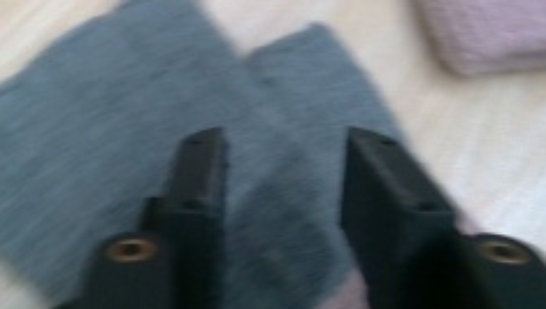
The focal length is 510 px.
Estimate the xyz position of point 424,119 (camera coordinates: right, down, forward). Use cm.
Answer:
(4.5, -1.1, 15.4)

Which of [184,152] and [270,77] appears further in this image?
[270,77]

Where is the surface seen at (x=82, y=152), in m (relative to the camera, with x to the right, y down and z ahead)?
(-0.049, -0.001, 0.128)

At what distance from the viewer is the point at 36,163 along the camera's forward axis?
132 mm

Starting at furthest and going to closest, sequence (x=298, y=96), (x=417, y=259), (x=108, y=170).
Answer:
1. (x=298, y=96)
2. (x=108, y=170)
3. (x=417, y=259)

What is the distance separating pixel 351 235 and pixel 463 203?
63 mm

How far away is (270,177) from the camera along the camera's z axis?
125 millimetres

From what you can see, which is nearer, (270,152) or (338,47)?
(270,152)

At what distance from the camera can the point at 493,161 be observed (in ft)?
0.50

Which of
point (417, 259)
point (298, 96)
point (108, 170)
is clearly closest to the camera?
point (417, 259)

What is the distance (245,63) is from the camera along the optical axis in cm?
14.9

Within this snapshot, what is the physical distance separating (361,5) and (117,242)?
123 millimetres

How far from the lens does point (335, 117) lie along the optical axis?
139 millimetres

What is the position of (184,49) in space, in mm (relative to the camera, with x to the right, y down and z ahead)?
(-26, -31, 148)

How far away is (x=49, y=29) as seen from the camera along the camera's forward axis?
150 millimetres

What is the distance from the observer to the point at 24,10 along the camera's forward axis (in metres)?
0.15

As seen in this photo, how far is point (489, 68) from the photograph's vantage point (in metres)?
0.16

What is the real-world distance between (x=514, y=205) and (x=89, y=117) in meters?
0.12

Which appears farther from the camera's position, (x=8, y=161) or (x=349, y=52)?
(x=349, y=52)

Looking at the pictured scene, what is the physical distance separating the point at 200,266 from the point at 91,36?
0.10 meters

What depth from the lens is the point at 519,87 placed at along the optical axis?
162 mm

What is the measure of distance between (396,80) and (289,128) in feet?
0.15

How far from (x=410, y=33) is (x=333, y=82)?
3.4 centimetres
